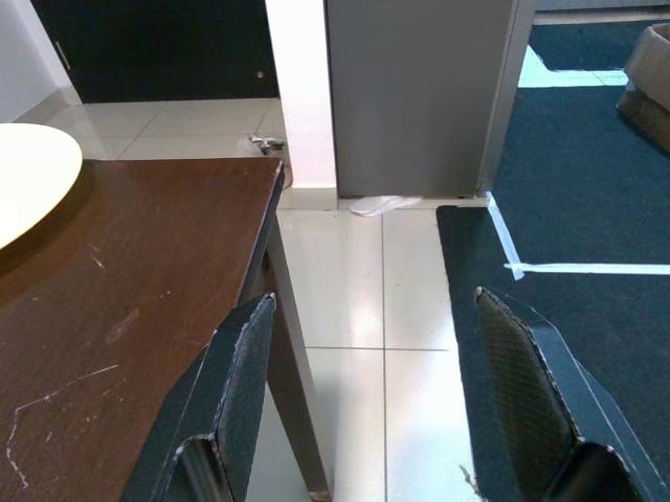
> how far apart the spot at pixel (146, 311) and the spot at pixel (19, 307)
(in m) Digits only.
0.079
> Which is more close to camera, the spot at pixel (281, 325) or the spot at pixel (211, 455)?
spot at pixel (211, 455)
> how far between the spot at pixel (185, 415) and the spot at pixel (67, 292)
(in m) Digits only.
0.232
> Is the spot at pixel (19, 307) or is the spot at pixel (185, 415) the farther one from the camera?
spot at pixel (19, 307)
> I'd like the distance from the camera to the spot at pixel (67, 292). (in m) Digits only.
0.256
